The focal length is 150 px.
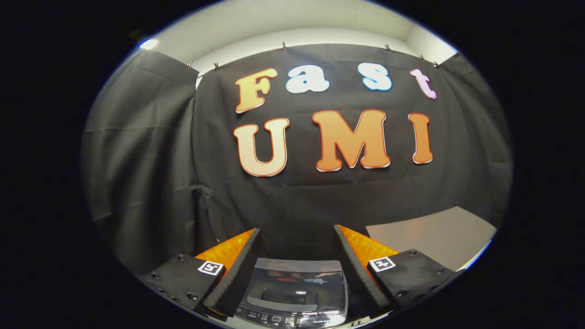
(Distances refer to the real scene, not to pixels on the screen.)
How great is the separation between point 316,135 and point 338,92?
31.9 cm

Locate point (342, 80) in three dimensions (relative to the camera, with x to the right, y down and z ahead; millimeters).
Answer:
(264, -586, 677)

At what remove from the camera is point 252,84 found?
0.798m

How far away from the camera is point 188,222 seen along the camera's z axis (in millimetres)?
670

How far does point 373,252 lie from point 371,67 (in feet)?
3.501

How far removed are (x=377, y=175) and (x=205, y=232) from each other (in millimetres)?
1091

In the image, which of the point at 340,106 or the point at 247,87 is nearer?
the point at 340,106

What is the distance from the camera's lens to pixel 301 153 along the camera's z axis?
2.383 feet

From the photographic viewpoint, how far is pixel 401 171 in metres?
0.619

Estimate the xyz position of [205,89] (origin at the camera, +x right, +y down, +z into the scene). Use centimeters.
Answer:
(-68.4, -70.6, 81.9)

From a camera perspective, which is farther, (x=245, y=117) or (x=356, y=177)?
(x=245, y=117)

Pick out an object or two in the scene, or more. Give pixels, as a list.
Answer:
- pale tabletop (438,238)
- small grey washing machine (297,292)

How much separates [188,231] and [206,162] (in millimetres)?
514

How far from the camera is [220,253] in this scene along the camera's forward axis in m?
0.089

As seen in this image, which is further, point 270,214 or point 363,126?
point 270,214

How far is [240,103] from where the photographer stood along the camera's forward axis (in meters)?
0.811

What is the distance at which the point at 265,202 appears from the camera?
0.778 m

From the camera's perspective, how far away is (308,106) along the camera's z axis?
0.719 meters
